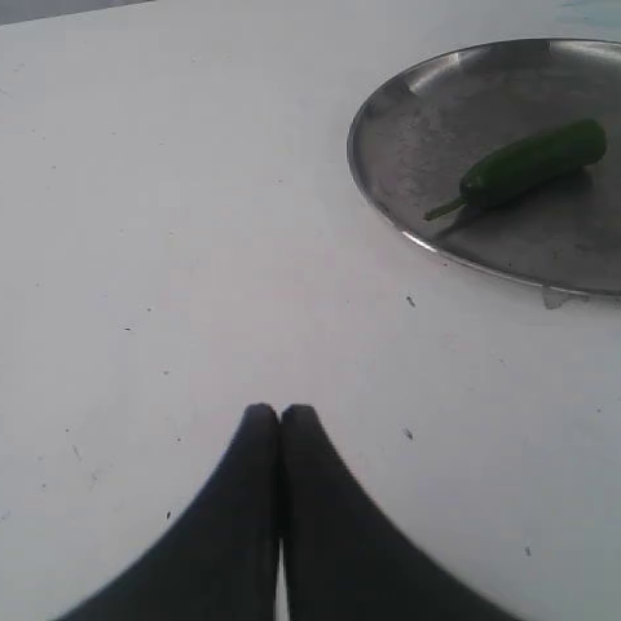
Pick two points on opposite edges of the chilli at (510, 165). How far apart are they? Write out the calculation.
Real span ≈ 2.6 cm
Edges: (502, 148), (522, 192)
Apparent span = √((522 - 502)² + (192 - 148)²) = 48 px
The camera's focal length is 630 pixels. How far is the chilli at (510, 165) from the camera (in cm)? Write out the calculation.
Depth = focal length × real span / apparent span = 630 × 2.6 / 48 = 34.1 cm
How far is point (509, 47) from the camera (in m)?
0.454
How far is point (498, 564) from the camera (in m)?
0.215
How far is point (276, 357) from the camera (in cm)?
28.9
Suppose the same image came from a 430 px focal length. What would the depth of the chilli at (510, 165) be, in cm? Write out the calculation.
Depth = focal length × real span / apparent span = 430 × 2.6 / 48 = 23.3 cm
